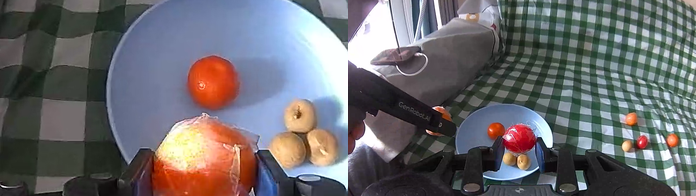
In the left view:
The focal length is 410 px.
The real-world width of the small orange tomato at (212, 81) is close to 4 cm.
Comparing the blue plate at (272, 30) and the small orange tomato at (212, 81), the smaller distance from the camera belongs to the small orange tomato.
